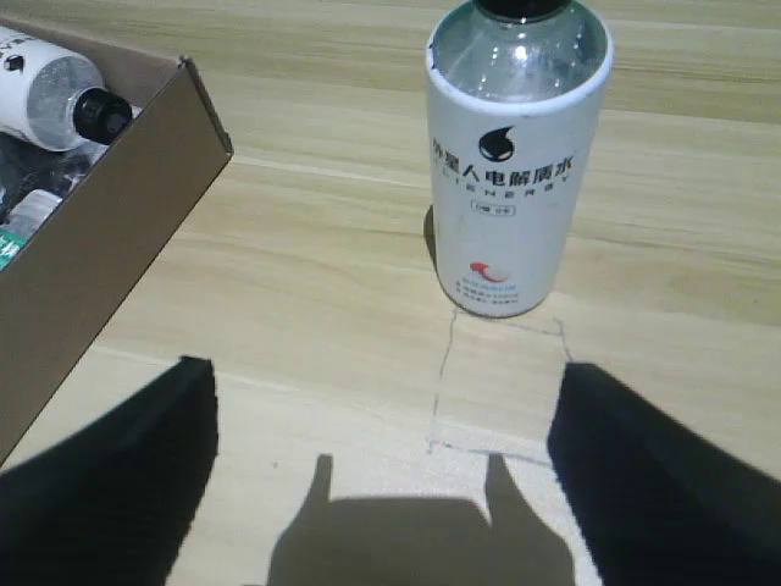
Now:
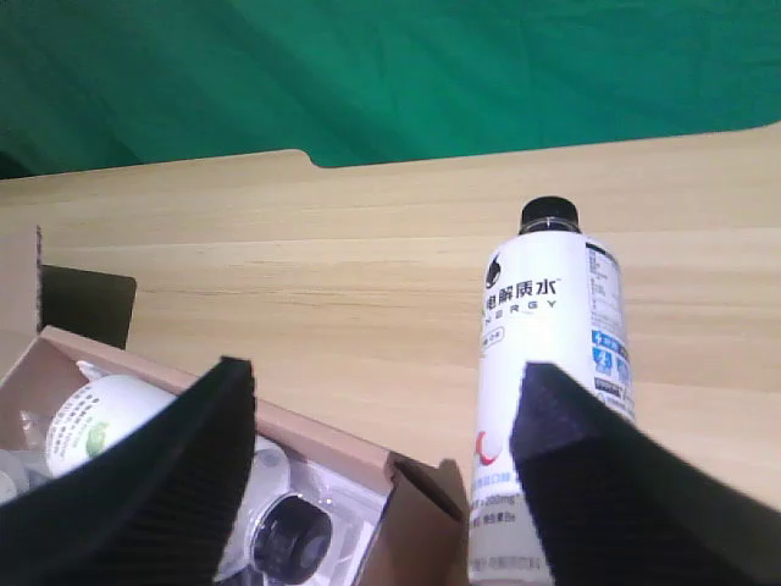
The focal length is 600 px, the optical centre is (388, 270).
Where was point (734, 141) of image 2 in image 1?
out of view
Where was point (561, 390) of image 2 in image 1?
on the gripper
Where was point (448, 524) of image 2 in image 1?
[215, 145]
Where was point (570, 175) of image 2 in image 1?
out of view
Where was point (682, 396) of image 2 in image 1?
[382, 98]
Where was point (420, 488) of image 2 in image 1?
[195, 93]
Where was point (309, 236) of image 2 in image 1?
out of view
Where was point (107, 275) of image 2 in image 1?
out of view
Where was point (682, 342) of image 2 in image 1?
[391, 72]
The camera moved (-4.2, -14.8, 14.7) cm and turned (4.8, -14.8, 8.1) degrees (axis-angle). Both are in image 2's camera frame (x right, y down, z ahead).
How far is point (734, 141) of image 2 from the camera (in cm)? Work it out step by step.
In image 1: out of view, so can't triangulate
Depth by eye ≈ 33.9 cm
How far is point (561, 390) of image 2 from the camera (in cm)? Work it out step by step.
In image 1: it moves with the camera, so can't triangulate
Depth by eye ≈ 10.4 cm
